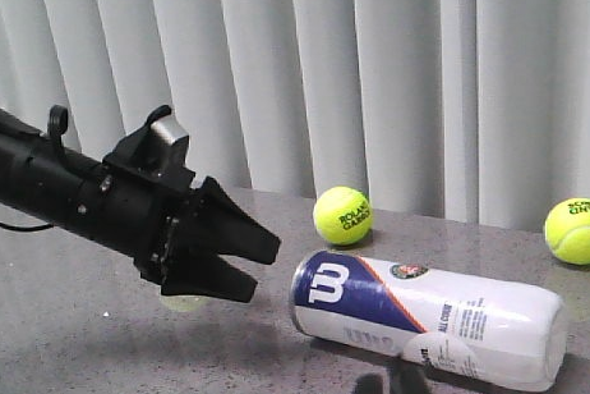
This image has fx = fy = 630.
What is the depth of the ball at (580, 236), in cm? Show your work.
Actual size ≈ 6.3 cm
Edge pixels: (580, 198), (580, 264)
Size in the image = 264 − 198 = 66 px
Distance from the camera = focal length × actual size / size in the image = 630 × 6.3 / 66 = 60.1 cm
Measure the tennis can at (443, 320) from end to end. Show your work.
Actual size ≈ 21.1 cm
Edge pixels: (291, 290), (564, 345)
Size in the image = √((564 − 291)² + (345 − 290)²) = 278 px
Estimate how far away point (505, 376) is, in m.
0.424
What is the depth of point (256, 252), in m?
0.481
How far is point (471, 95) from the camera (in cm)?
69.7
